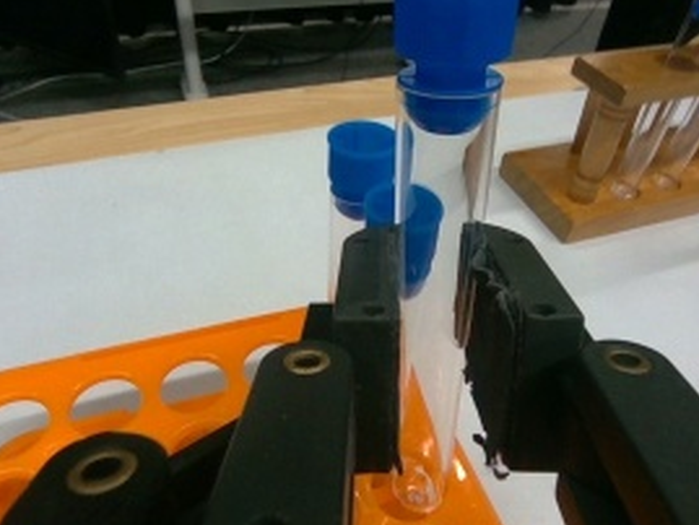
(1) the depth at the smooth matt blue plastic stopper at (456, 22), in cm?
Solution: 5.8 cm
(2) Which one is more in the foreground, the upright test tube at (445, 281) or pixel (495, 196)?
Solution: The upright test tube at (445, 281)
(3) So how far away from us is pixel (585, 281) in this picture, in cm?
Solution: 26.4 cm
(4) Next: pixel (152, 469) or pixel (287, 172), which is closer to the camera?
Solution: Pixel (152, 469)
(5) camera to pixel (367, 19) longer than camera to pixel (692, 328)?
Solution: Yes
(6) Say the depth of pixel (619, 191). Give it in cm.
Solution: 29.3 cm
